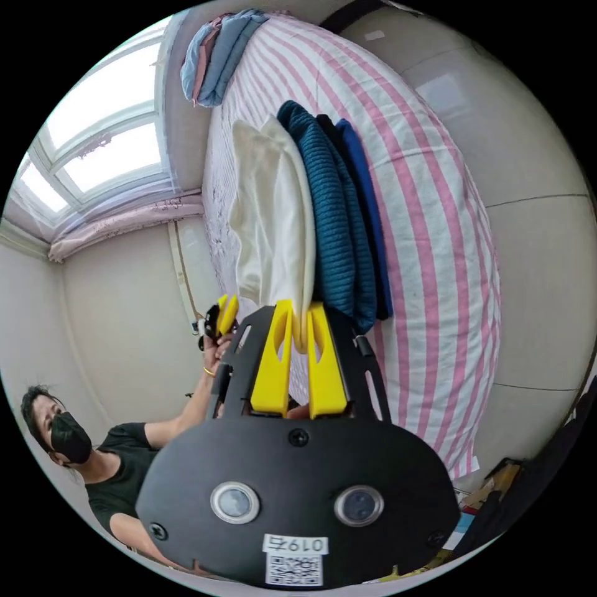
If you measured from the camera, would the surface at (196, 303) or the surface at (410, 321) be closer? the surface at (410, 321)
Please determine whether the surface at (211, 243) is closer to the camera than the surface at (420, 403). no
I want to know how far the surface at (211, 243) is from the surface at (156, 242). 89 centimetres
